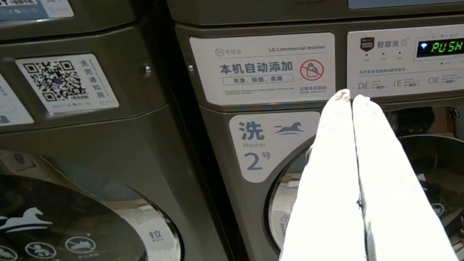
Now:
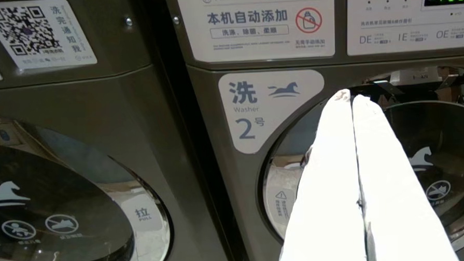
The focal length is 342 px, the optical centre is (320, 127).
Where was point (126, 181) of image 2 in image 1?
[141, 207]
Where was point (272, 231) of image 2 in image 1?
[276, 249]
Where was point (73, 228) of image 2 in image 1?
[90, 248]
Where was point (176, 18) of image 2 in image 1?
[190, 66]
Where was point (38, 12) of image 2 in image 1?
[68, 65]
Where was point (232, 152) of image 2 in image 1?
[240, 181]
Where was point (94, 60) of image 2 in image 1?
[116, 104]
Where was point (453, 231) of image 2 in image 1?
hidden
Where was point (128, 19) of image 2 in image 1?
[147, 67]
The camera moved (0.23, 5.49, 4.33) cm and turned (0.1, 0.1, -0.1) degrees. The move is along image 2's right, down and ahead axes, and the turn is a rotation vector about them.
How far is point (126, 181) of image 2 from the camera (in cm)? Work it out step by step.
Same point in image 1: (141, 207)
Lens distortion: small
Corrected for the turn = (141, 207) rotated by (-0.1, -0.1, 0.1) degrees = (140, 207)
Disparity in y = 207 - 181 = 26 px
Pixels from centre = 207 - 127 = 80 px
Depth = (focal length · move down - pixels from centre · move ahead) / disparity = (342 · 5.49 - 80 · 4.33) / 26 = (1877.58 - 346.4) / 26 = 1531.18 / 26 = 58.9 cm
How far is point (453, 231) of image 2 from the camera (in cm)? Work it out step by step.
Same point in image 1: hidden, so can't triangulate
Estimated depth ≈ 74.0 cm
